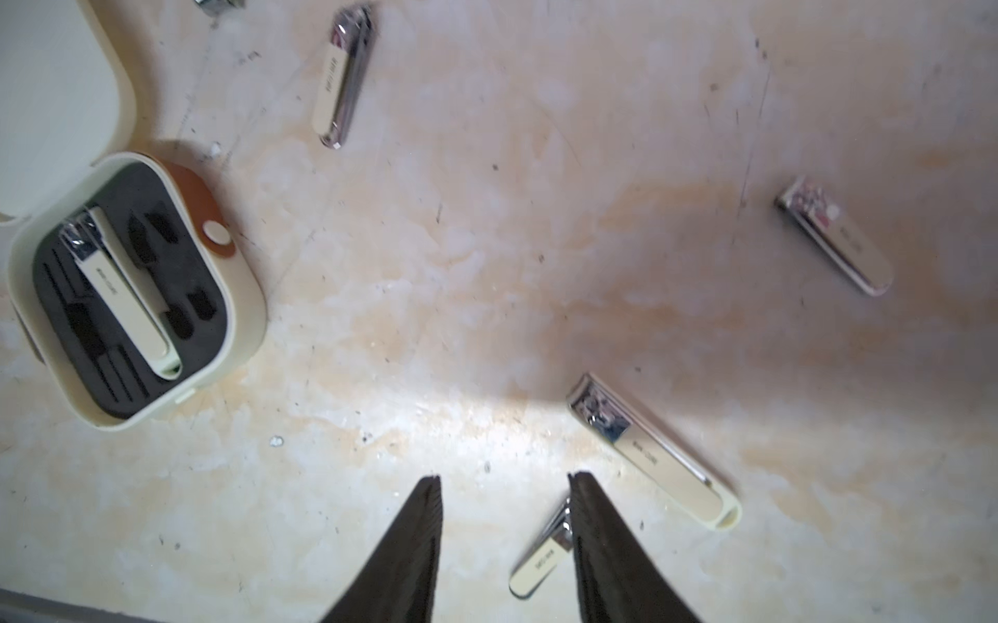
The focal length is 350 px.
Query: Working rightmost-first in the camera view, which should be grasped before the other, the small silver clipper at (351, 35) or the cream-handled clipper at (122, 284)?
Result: The small silver clipper.
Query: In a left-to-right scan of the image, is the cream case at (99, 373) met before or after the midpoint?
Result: Before.
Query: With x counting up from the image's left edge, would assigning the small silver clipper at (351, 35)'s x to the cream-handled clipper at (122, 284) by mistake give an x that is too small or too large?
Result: Too large.
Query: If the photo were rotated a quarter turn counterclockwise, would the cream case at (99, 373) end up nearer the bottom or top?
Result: Bottom.
